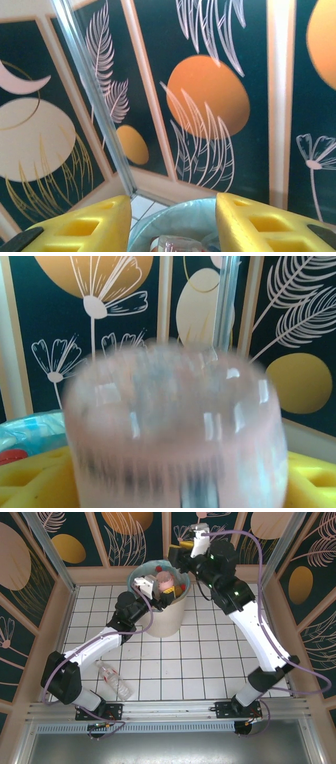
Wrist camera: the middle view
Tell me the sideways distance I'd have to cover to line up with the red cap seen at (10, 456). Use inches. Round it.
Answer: Approximately 7 in left.
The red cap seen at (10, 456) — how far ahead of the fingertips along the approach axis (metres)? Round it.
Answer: Roughly 0.10 m ahead of the tips.
